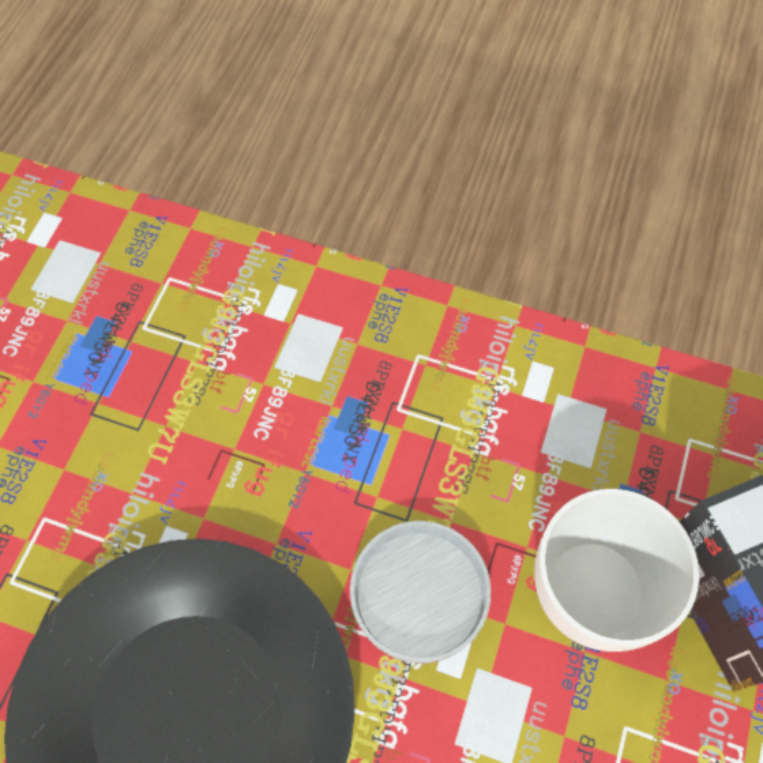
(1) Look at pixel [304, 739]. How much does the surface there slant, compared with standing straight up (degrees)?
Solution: 64 deg
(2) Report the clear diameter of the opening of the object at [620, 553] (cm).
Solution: 6.7 cm
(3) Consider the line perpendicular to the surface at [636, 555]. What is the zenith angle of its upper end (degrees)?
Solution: 67 deg
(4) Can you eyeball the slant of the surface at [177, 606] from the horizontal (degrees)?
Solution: 26 deg
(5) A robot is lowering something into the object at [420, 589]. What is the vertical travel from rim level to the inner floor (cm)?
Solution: 1.1 cm
